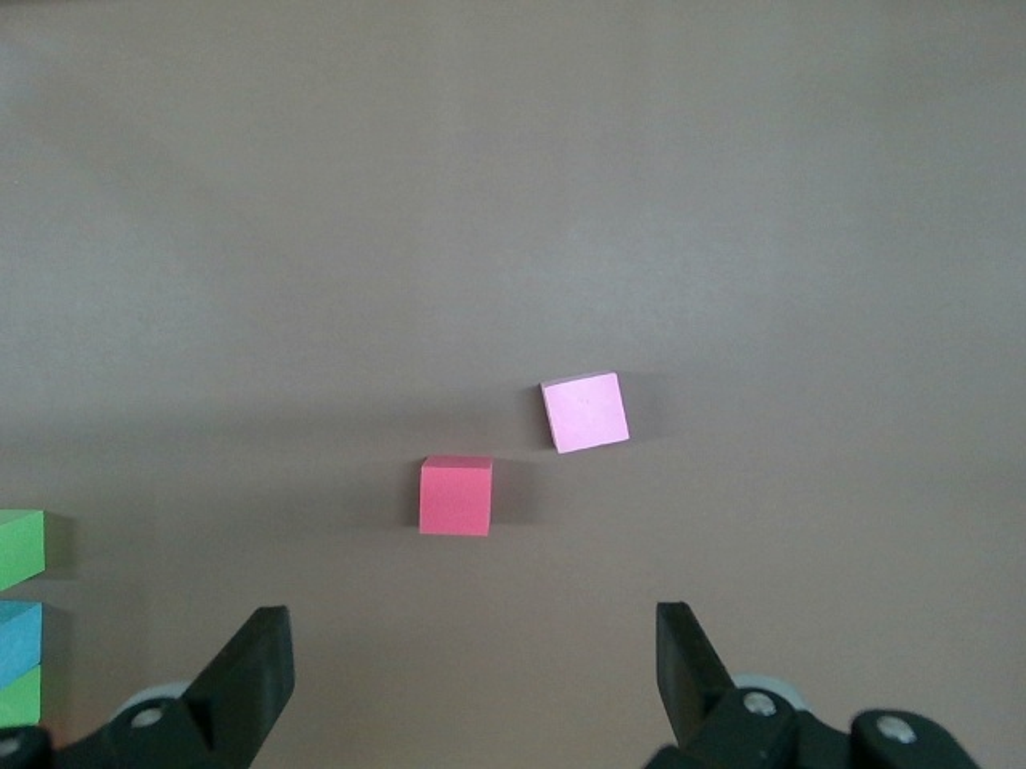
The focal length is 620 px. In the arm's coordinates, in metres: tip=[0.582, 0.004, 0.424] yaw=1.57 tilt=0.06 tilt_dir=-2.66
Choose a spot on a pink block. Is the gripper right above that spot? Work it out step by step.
Pink block: pixel (582, 404)
Going straight down, the gripper lands at: (513, 420)
Error right in the image ≈ 0.061 m
Error up in the image ≈ 0.020 m
Image right, in the arm's axes = (cos(yaw), sin(yaw)) = (cos(1.57), sin(1.57)) = (0.001, 1.000)
Image up, in the arm's axes = (-sin(yaw), cos(yaw)) = (-1.000, 0.001)
Move = error right × image right + error up × image up = 0.061 × (0.001, 1.000) + 0.020 × (-1.000, 0.001) = (-0.020, 0.061) m
Goal = tip + move = (0.582, 0.004) + (-0.020, 0.061) = (0.562, 0.065) m
Length of the move = √((-0.020)² + 0.061²) = 0.064 m
Lined up (within 0.02 m)? 0.064 ≥ 0.02, so no
